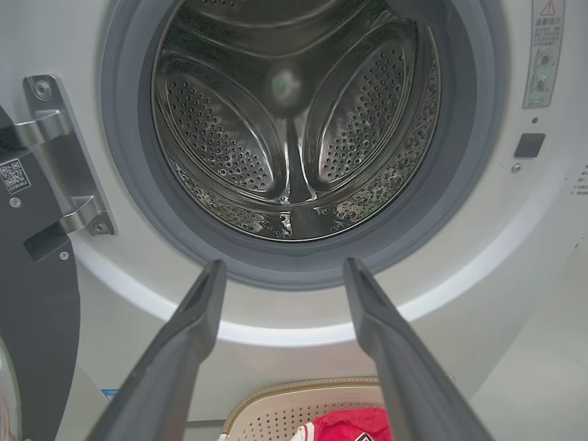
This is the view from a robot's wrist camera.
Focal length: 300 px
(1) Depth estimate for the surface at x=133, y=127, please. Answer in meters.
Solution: 0.233 meters from the camera.
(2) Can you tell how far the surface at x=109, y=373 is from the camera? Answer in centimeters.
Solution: 38.5 centimeters, roughly.
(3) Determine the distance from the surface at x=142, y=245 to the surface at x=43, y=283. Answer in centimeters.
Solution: About 9.0 centimeters, straight-line.
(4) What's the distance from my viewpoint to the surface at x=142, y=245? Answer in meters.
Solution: Roughly 0.288 meters from the viewpoint.
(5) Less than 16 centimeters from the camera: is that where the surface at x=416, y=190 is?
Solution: no
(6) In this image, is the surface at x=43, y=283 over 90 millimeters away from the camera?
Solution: yes
